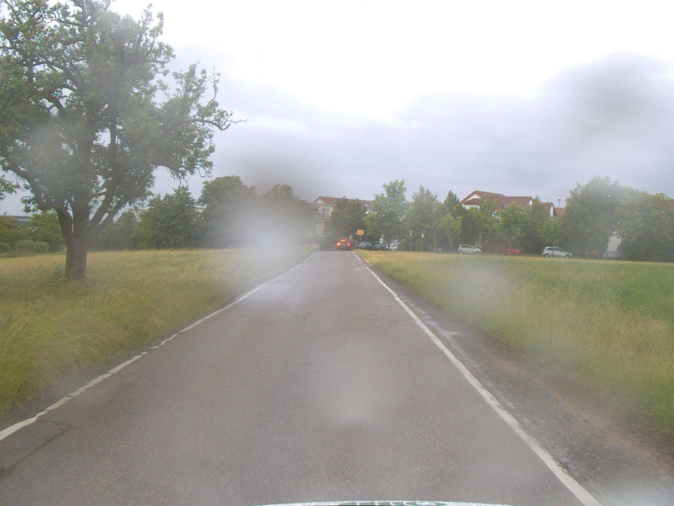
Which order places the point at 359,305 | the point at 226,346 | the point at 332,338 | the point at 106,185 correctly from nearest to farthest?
the point at 226,346 < the point at 332,338 < the point at 359,305 < the point at 106,185

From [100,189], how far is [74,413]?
13.0 m

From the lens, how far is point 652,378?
20.3ft

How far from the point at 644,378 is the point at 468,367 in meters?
2.67

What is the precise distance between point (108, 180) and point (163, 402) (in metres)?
16.2

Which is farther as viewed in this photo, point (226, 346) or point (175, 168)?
point (175, 168)

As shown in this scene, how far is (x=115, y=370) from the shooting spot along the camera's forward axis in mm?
8203

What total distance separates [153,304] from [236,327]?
176 cm

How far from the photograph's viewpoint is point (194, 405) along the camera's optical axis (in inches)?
257

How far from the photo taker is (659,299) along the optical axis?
13.1 meters

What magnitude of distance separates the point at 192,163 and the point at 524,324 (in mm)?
11394

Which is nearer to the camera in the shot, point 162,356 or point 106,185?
point 162,356

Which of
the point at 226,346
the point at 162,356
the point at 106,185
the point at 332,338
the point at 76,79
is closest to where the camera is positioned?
the point at 162,356

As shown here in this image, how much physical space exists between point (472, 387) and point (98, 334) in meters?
4.35

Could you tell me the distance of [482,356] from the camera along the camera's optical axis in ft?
31.8

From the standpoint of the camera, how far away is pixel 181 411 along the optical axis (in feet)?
20.5

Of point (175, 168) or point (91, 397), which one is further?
point (175, 168)

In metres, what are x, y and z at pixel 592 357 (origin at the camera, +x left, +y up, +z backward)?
(-2.98, -1.16, -7.85)

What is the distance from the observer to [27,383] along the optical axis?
7315 millimetres

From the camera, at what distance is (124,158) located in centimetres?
1837

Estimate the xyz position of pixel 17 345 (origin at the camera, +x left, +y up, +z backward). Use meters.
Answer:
(2.99, -0.83, -6.46)

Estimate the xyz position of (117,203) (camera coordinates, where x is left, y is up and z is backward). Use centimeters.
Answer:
(655, 140, -2049)

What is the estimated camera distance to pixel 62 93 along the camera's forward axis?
20.4 metres
